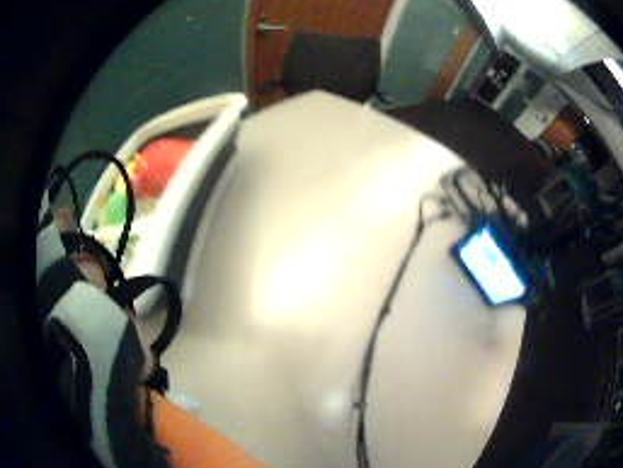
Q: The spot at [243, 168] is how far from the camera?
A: roughly 31.2 cm
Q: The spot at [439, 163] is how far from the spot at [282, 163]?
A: roughly 34.5 cm
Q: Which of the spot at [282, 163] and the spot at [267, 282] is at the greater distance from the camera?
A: the spot at [282, 163]
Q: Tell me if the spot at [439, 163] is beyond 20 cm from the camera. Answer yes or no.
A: yes
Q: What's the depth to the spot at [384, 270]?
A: roughly 21.6 cm
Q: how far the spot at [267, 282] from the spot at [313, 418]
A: roughly 15.9 cm
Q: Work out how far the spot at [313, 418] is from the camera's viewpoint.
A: roughly 12.8 cm
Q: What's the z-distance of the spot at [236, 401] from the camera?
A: roughly 13.0 cm
